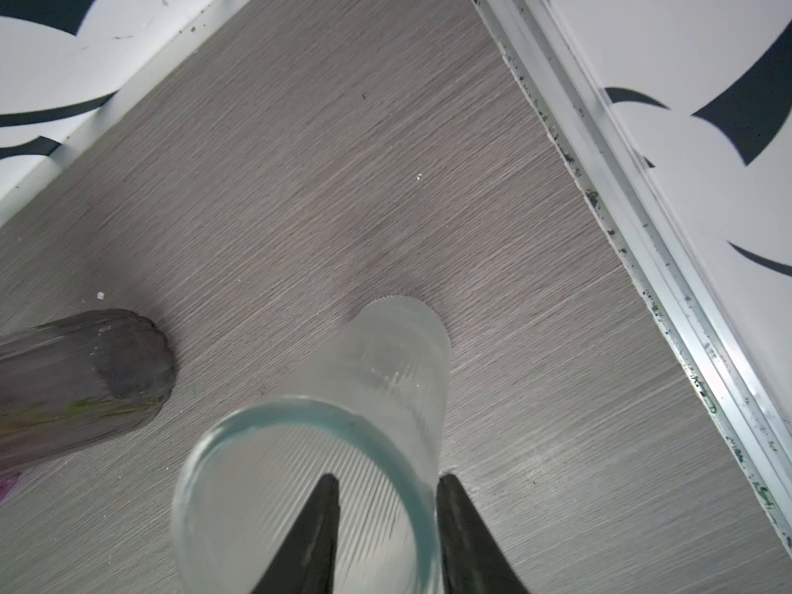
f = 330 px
(1) Is the dark mauve vase located at <43, 390> right of the gripper or left of it?
Solution: left
(2) Guess how far the dark mauve vase located at <43, 390> is from the lens. Report lengths in m.
Solution: 0.210 meters
